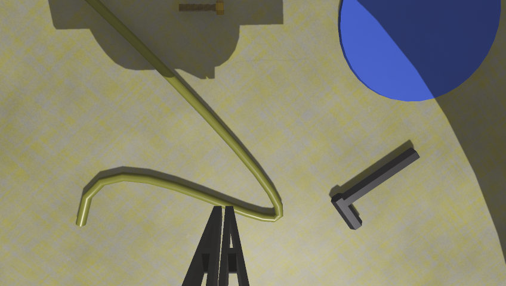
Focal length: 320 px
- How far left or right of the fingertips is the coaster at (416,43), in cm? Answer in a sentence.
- The lateral offset of the coaster at (416,43) from the gripper fingertips is 10.4 cm to the right.
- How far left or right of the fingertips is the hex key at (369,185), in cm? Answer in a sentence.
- The lateral offset of the hex key at (369,185) from the gripper fingertips is 8.2 cm to the right.
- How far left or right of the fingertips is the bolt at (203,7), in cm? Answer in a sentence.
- The lateral offset of the bolt at (203,7) from the gripper fingertips is 1.3 cm to the left.
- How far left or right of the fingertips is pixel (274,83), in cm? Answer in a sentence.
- The lateral offset of pixel (274,83) from the gripper fingertips is 2.5 cm to the right.
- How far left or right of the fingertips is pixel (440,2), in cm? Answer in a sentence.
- The lateral offset of pixel (440,2) from the gripper fingertips is 11.5 cm to the right.
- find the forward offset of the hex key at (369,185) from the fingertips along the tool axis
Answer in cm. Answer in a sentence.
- The approach-axis offset between the TCP and the hex key at (369,185) is 5.3 cm.
